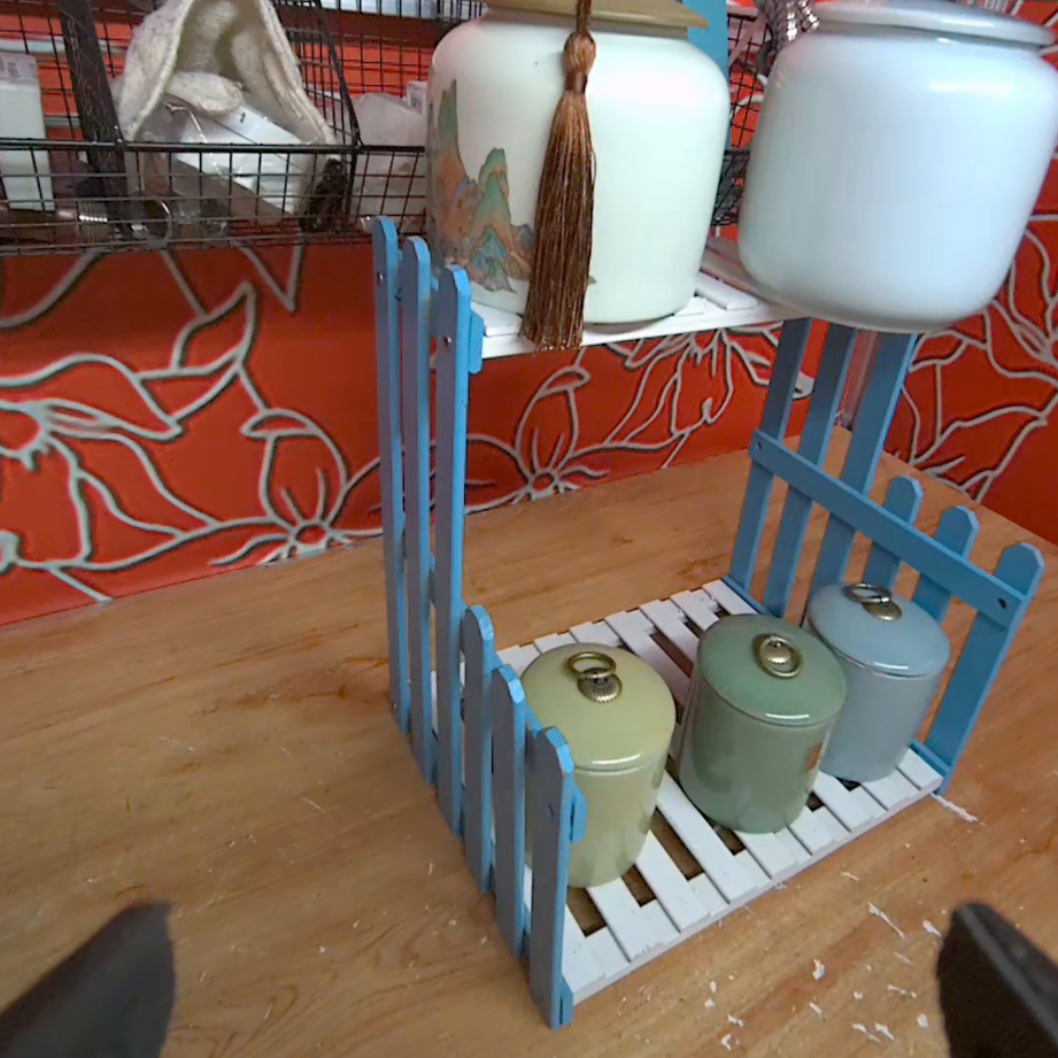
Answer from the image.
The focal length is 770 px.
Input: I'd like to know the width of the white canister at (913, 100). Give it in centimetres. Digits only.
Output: 11.2
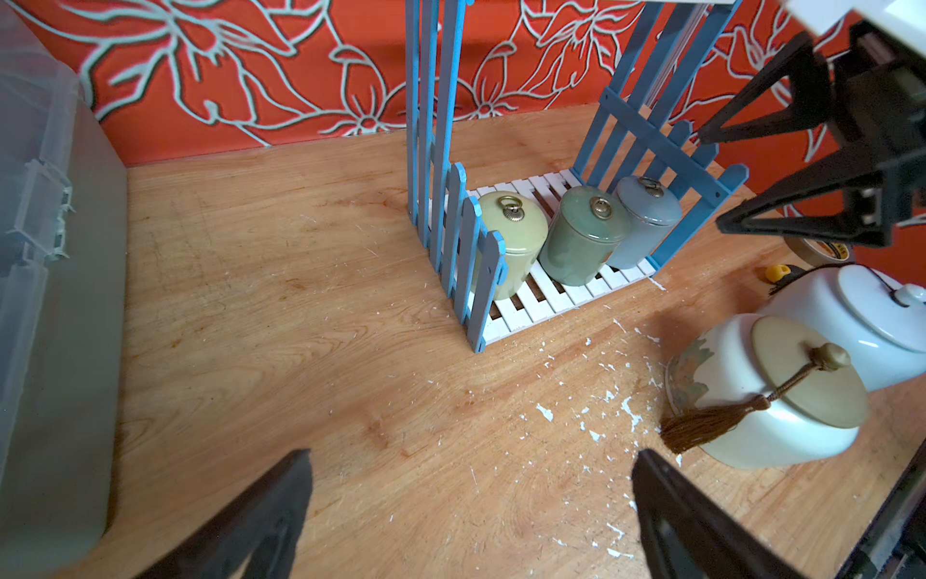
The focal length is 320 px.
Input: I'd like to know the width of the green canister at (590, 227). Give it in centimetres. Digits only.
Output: 7.0
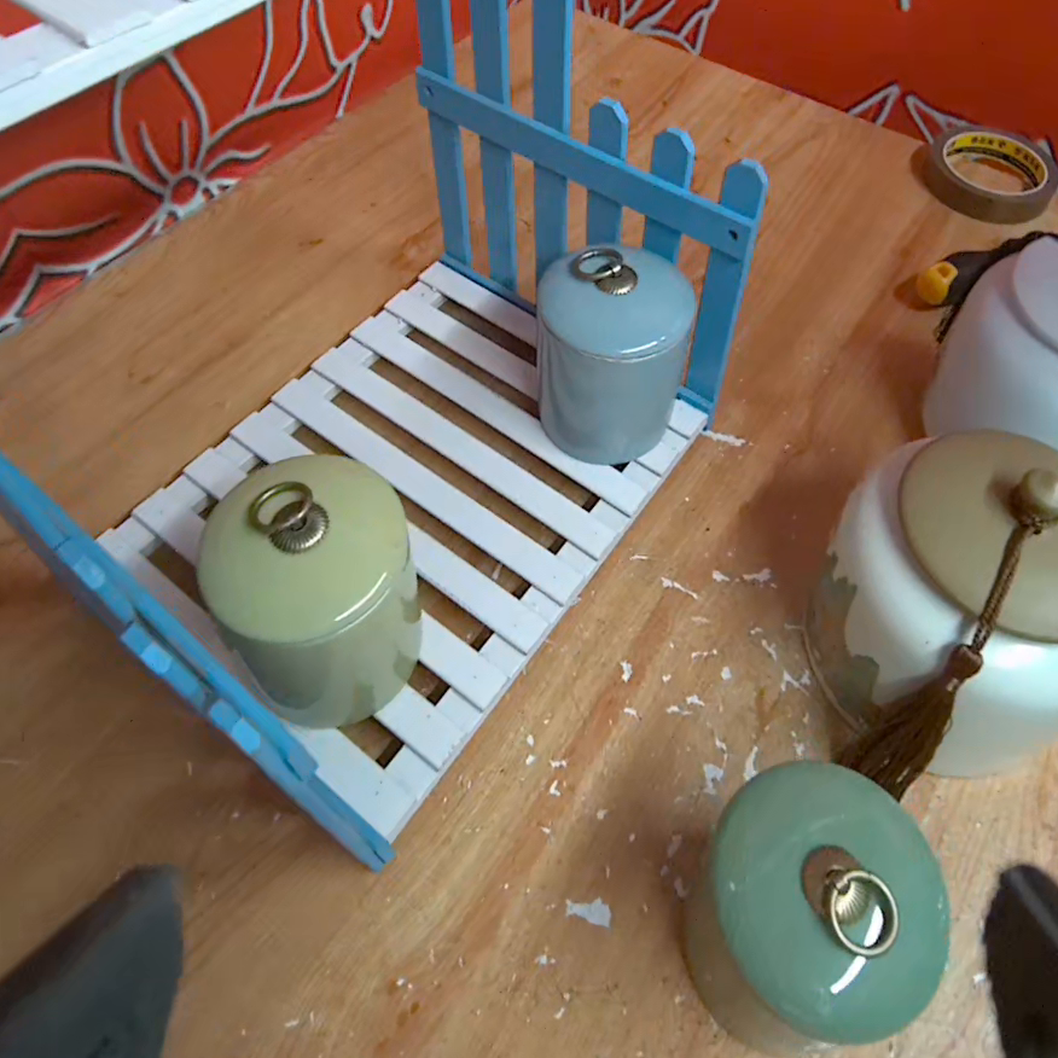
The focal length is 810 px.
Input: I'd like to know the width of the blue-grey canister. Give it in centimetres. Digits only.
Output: 7.3
